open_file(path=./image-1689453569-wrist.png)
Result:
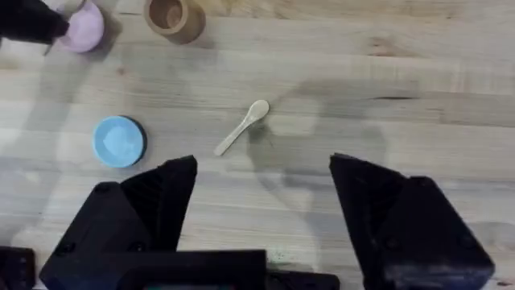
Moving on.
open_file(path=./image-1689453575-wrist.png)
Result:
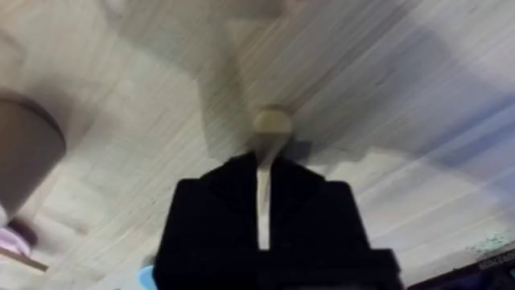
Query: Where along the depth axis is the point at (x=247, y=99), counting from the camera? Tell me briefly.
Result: It's roughly 17.7 cm from the lens.
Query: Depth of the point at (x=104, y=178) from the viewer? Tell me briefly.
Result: The camera is 22.7 cm from the point at (x=104, y=178).
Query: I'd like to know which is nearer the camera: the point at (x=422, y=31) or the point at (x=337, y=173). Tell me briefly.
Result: The point at (x=422, y=31) sits closer.
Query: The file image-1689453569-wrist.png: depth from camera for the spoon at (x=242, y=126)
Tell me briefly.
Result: Depth: 43.9 cm.
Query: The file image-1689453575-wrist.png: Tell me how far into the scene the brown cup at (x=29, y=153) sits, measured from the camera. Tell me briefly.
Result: It's about 17.6 cm away.
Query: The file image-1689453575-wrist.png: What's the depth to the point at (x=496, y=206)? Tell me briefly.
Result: 22.5 cm, roughly.
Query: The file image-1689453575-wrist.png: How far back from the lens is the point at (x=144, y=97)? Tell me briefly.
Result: The camera is 17.9 cm from the point at (x=144, y=97).
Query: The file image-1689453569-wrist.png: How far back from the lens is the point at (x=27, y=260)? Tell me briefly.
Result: Close to 47.4 cm.
